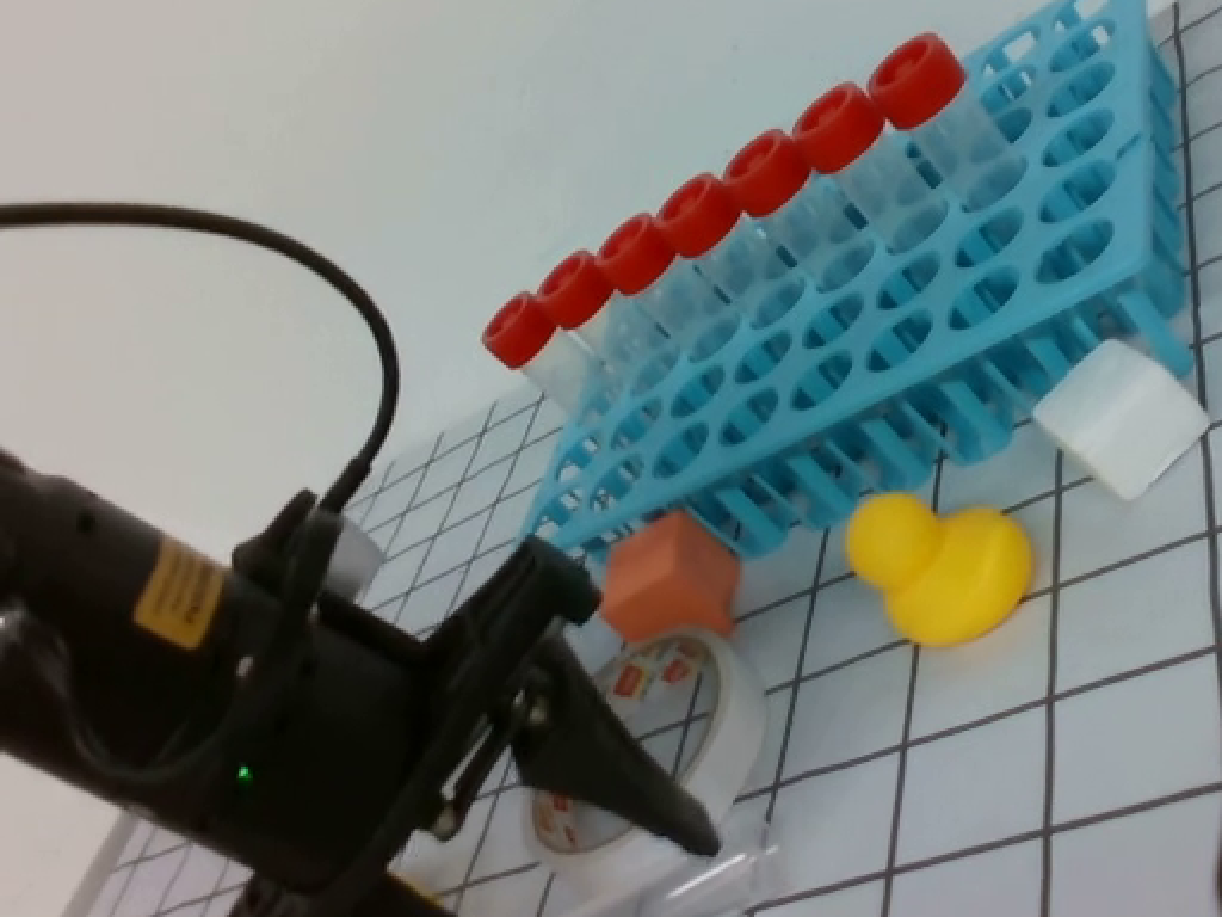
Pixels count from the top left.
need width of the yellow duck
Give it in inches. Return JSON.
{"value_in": 1.9}
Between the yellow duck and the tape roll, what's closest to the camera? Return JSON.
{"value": "yellow duck"}
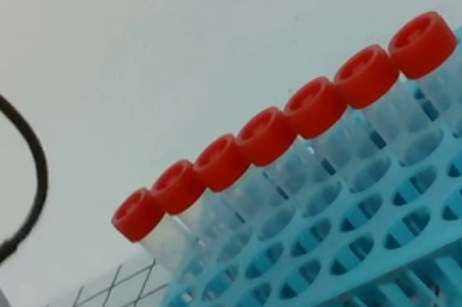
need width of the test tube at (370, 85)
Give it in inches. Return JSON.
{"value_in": 0.9}
